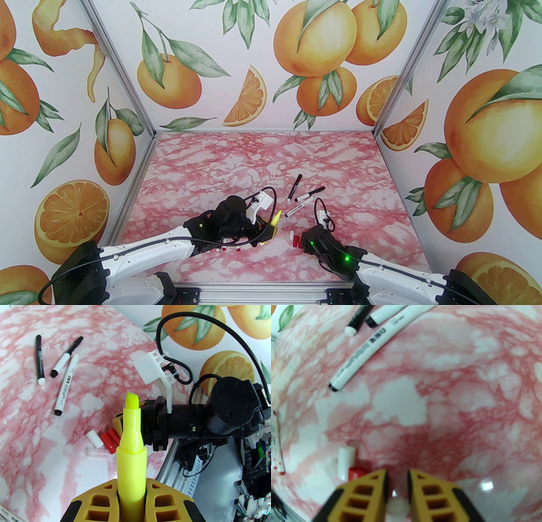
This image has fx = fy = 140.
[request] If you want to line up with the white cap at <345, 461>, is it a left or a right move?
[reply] Left.
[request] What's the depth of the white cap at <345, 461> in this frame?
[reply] 10.9 cm.
